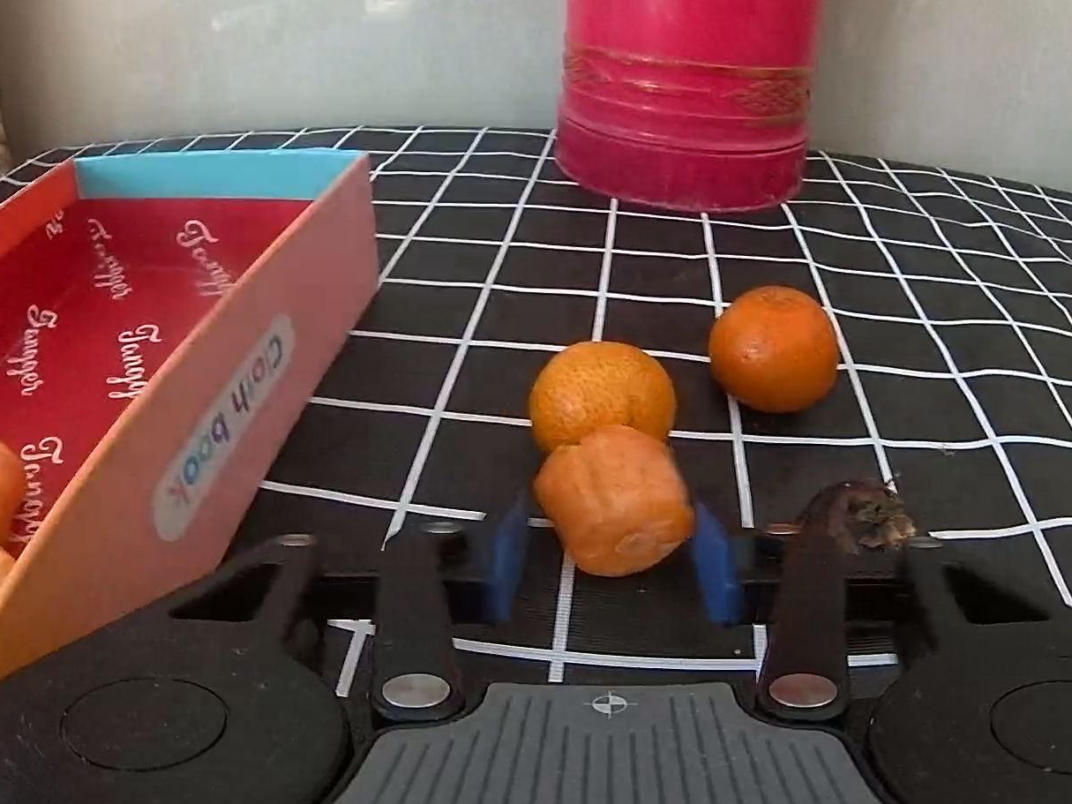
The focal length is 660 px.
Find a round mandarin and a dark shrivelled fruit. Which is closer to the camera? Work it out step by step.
Round mandarin: at (603, 394), depth: about 15.8 cm
Dark shrivelled fruit: at (863, 511), depth: about 13.5 cm
Comparison: 13.5 < 15.8
Answer: dark shrivelled fruit
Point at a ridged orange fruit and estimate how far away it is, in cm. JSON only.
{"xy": [616, 498], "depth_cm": 13.9}
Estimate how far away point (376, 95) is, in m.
0.444
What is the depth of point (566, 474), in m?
0.147
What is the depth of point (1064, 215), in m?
0.389
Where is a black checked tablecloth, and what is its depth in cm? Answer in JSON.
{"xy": [1008, 368], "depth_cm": 23.0}
